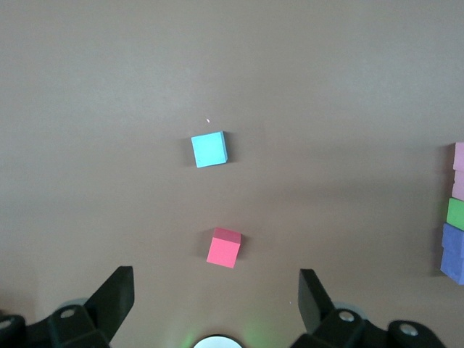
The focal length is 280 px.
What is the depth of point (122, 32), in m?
0.565
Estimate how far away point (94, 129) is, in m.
0.609
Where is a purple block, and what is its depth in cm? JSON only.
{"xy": [453, 235], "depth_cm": 60.8}
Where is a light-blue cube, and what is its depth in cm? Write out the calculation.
Location: (210, 151)
Edge pixels: (194, 152), (225, 146)
Size in pixels = sqrt((225 - 194)^2 + (152 - 146)^2) = 32 px
Physical size: about 6.3 cm
Distance from the camera = focal length * physical size / size in pixels = 280 * 6.3 / 32 = 55.1 cm
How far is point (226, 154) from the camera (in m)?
0.562
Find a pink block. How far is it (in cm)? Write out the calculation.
Location: (225, 246)
Edge pixels: (220, 265), (229, 230)
Size in pixels = sqrt((229 - 220)^2 + (265 - 230)^2) = 36 px
Physical size: about 7.7 cm
Distance from the camera = focal length * physical size / size in pixels = 280 * 7.7 / 36 = 59.9 cm
